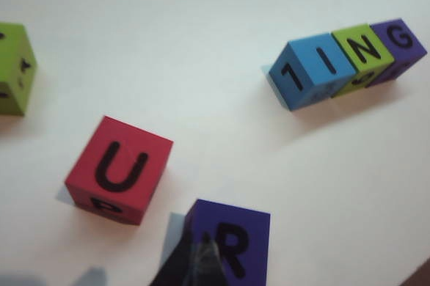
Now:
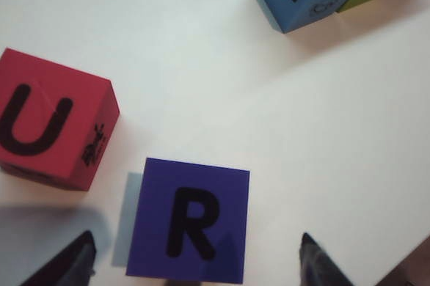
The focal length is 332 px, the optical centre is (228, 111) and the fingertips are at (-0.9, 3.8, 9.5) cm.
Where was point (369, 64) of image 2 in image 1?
[357, 139]
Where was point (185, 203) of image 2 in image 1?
[224, 234]
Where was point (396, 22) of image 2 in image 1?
[377, 107]
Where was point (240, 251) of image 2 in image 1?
[263, 274]
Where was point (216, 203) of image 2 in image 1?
[246, 236]
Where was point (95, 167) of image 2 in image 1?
[147, 207]
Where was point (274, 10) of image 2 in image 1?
[283, 94]
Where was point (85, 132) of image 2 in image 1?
[156, 177]
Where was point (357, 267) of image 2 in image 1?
out of view
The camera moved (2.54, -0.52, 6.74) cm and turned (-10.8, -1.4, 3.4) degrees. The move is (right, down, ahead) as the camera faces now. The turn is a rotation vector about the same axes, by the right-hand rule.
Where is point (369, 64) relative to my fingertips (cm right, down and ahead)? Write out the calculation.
In image 1: (357, 139)
Lens distortion: small
Without the rotation = (357, 139) rotated by (10.8, 1.4, -3.4) degrees = (367, 68)
Disparity in y = 68 − 64 = 4 px, too small to triangulate
Depth ≈ 26.4 cm
Right of the camera = (x − centre x) × depth ÷ focal length = (369 − 228) × 26.4 ÷ 332 = 11.2 cm
Down from the camera = (y − centre y) × depth ÷ focal length = (64 − 111) × 26.4 ÷ 332 = -3.7 cm
From the fingertips = (right, down, depth) − fingertips = (11.2, -3.7, 26.4) − (-0.9, 3.8, 9.5) = (12.1, -7.5, 16.9) cm
Between the fingers? no
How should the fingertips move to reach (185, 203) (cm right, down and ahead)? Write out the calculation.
In image 1: (224, 234)
Lens distortion: small
Without the rotation = (224, 234) rotated by (10.8, 1.4, -3.4) degrees = (237, 167)
Disparity in x = 237 − 185 = 52 px
Pixels from centre = 237 − 228 = 9 px
Depth = (focal length × move right − pixels from centre × move ahead) ÷ disparity = (332 × 2.54 − 9 × 6.74) ÷ 52 = (843.28 − 60.66) ÷ 52 = 782.62 ÷ 52 = 15.1 cm
Right of the camera = (x − centre x) × depth ÷ focal length = (185 − 228) × 15.1 ÷ 332 = -2.0 cm
Down from the camera = (y − centre y) × depth ÷ focal length = (203 − 111) × 15.1 ÷ 332 = 4.2 cm
From the fingertips = (right, down, depth) − fingertips = (-2.0, 4.2, 15.1) − (-0.9, 3.8, 9.5) = (-1.1, 0.4, 5.6) cm
Between the fingers? no
